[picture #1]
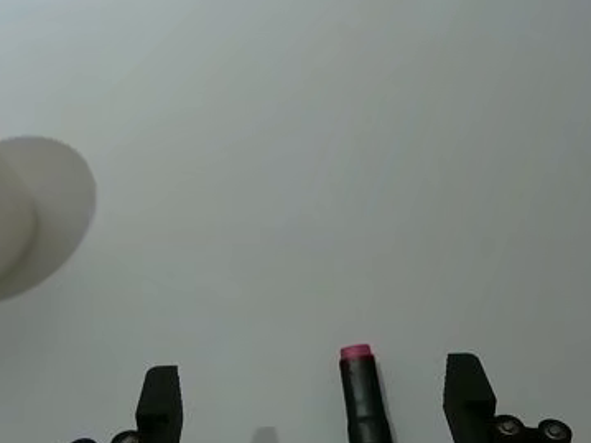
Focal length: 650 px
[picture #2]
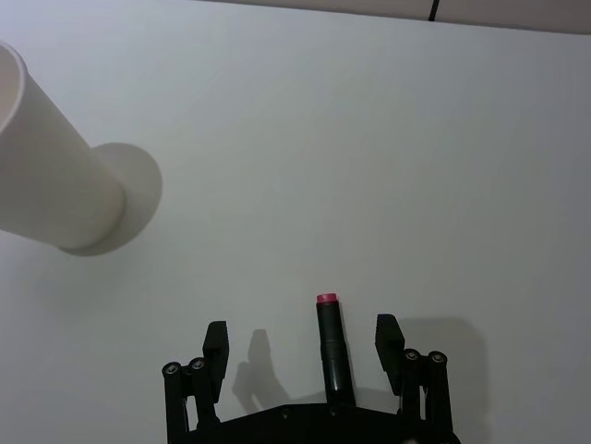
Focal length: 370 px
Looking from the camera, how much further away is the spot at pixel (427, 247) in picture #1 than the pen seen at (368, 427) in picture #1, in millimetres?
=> 56 mm
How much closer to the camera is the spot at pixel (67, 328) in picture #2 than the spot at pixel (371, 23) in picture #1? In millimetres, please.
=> 123 mm
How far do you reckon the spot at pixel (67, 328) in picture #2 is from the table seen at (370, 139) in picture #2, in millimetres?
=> 260 mm
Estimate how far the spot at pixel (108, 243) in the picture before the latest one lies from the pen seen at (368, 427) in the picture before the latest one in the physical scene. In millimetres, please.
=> 151 mm
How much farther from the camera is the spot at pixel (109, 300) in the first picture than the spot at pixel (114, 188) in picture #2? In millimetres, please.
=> 40 mm
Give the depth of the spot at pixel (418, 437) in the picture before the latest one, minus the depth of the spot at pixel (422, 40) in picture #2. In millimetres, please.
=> -65 mm
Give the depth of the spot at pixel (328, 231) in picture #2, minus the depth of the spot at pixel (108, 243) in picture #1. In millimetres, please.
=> -50 mm
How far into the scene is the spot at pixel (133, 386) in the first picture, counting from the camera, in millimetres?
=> 276 mm
